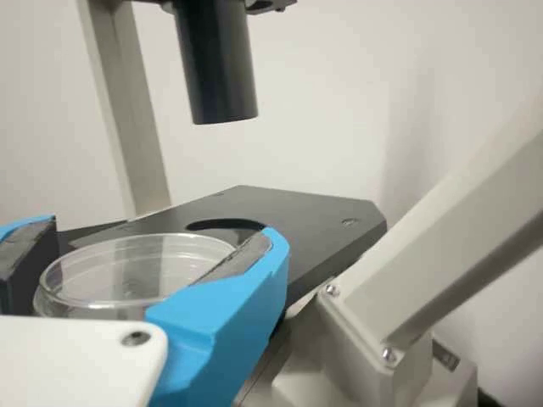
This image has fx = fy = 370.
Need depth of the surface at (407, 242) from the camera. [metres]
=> about 0.16 m
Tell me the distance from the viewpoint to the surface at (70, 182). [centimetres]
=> about 90 cm
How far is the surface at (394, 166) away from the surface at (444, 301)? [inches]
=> about 10 in
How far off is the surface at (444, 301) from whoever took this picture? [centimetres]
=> about 16 cm
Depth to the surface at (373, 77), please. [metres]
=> about 0.38 m
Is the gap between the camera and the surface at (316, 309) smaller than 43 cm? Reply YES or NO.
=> YES
